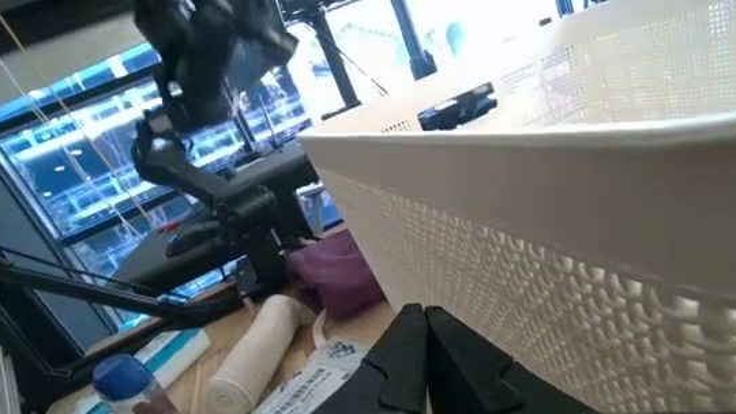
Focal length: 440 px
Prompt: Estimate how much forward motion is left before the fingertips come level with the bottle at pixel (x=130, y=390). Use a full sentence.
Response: Only counting the approach direction, the bottle at pixel (x=130, y=390) is forward of the fingertip plane by 23.5cm.

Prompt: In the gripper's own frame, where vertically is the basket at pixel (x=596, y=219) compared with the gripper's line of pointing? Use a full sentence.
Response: In end-effector coordinates, the vertical delta from the gripper's pointing axis to the basket is 3.2cm up.

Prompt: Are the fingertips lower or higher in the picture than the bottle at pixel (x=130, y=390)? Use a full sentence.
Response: The fingertips are higher in the picture.

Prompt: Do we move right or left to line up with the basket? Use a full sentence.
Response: To reach the basket, the hand has to go right.

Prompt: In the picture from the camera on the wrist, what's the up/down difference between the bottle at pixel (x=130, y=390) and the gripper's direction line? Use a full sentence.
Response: In the wrist camera image, the vertical offset of the bottle at pixel (x=130, y=390) from the gripper's pointing line is 20.8cm down.

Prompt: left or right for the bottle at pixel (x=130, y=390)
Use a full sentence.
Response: Compared with the jaws, the bottle at pixel (x=130, y=390) is off to the left.

